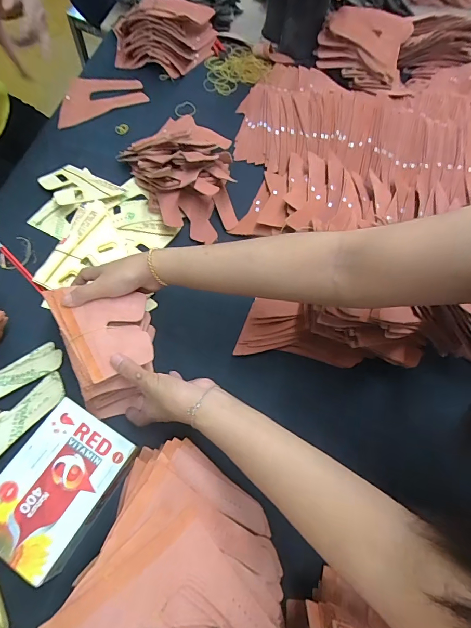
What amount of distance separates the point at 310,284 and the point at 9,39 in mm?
767

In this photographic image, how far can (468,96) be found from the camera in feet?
2.386

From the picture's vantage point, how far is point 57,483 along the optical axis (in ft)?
1.233

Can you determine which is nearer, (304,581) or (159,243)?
(304,581)

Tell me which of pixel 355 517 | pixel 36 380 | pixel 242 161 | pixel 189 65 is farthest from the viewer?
pixel 189 65

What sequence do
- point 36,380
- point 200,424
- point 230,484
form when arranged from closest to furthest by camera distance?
1. point 200,424
2. point 230,484
3. point 36,380

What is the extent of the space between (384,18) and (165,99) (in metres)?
0.496

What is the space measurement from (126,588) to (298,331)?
351mm

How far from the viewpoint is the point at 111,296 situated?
1.433 feet

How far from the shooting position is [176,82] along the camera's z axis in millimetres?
776

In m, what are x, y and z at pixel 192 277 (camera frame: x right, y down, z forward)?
(-0.053, -0.043, 0.419)

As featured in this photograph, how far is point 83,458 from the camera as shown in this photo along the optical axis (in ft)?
1.280

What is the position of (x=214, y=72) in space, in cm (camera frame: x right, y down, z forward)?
(-4.8, -53.6, 78.8)

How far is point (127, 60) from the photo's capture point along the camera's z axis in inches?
30.16

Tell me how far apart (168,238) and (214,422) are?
358 mm

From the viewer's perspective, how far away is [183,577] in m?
0.300

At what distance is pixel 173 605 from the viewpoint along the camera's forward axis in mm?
290

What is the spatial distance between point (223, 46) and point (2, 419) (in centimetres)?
88.9

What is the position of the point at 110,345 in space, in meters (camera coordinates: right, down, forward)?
(-0.151, 0.038, 0.417)

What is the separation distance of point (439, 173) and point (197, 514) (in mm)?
662

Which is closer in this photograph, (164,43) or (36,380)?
(36,380)

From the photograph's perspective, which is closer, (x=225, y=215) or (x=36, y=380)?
(x=36, y=380)

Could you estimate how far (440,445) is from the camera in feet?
1.675
